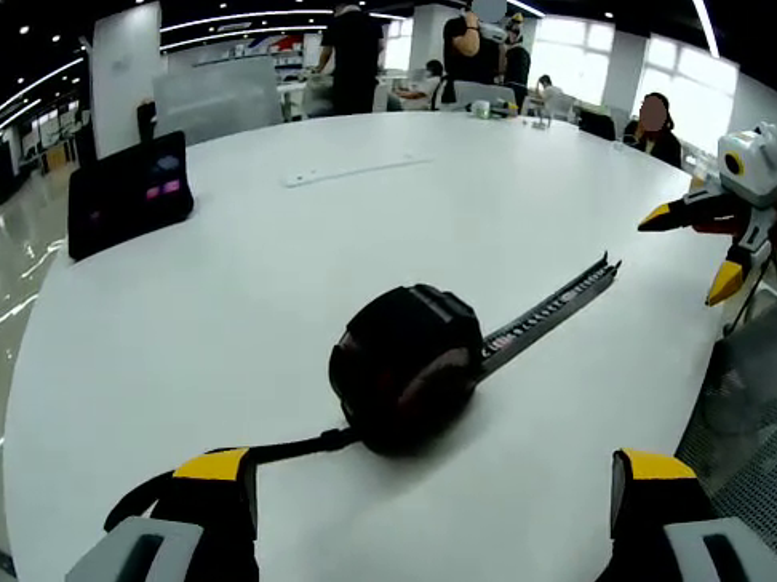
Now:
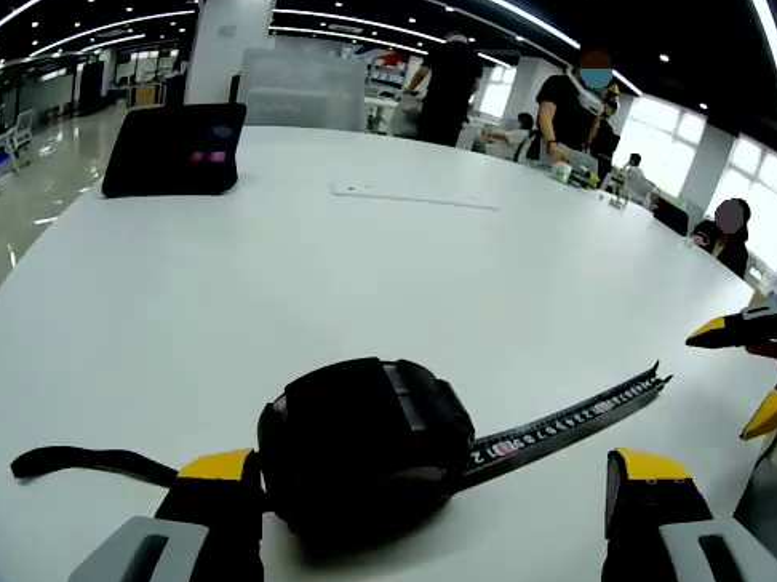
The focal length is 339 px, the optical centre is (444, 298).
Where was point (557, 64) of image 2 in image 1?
[453, 6]
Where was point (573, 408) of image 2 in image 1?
[545, 301]
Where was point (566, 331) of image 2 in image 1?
[522, 247]
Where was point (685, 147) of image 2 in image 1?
[598, 57]
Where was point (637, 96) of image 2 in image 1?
[540, 18]
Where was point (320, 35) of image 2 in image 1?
[211, 41]
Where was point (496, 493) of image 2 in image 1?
[505, 378]
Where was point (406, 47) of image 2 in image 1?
[298, 26]
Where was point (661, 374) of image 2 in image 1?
[611, 262]
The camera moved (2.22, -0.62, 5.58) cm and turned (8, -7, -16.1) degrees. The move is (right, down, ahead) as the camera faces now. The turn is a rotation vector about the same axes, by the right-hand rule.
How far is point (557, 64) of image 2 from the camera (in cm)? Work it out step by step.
Same point in image 1: (453, 6)
Lens distortion: too large to triangulate
Depth by eye: about 506.9 cm
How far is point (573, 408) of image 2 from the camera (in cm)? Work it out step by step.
Same point in image 1: (545, 301)
Lens distortion: too large to triangulate
Depth by eye: about 23.4 cm
